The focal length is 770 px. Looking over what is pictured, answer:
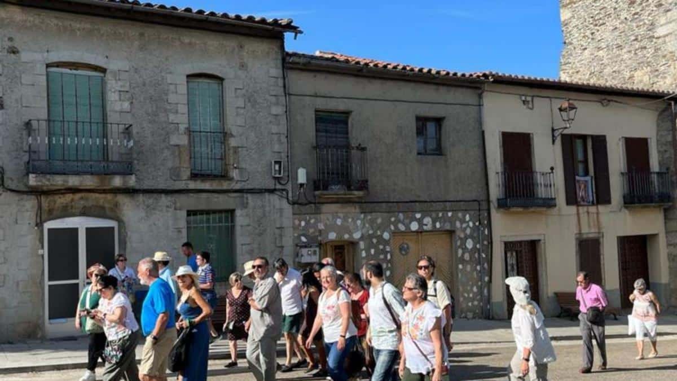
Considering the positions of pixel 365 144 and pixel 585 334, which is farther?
pixel 365 144

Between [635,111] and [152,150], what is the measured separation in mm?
14335

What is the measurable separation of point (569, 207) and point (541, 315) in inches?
525

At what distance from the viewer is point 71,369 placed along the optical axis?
11391 mm

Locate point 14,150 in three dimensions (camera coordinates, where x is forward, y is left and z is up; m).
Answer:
(13.31, 5.57, 0.69)

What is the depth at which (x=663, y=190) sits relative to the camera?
2217cm

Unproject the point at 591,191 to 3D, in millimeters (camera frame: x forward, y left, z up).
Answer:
(21125, -6915, -15)

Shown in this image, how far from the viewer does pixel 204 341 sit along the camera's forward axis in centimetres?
833

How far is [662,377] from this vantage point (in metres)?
10.8

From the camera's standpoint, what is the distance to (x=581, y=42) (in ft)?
84.9

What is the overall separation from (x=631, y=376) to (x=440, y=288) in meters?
4.03

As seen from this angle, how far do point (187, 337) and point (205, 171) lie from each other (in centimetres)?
750

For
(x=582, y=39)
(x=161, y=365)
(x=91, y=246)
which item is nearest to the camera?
(x=161, y=365)

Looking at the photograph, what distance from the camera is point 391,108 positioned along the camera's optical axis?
1781cm

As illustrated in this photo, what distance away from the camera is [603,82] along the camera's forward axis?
24922mm

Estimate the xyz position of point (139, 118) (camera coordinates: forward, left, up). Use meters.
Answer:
(14.55, 3.75, 1.35)

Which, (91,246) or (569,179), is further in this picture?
(569,179)

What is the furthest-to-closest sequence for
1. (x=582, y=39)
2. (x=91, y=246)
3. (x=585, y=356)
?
(x=582, y=39) → (x=91, y=246) → (x=585, y=356)

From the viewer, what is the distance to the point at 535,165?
20.0 meters

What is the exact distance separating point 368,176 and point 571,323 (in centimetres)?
638

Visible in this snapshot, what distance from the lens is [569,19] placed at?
26.5 m

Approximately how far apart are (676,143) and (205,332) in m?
18.1

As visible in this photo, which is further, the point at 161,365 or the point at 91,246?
the point at 91,246
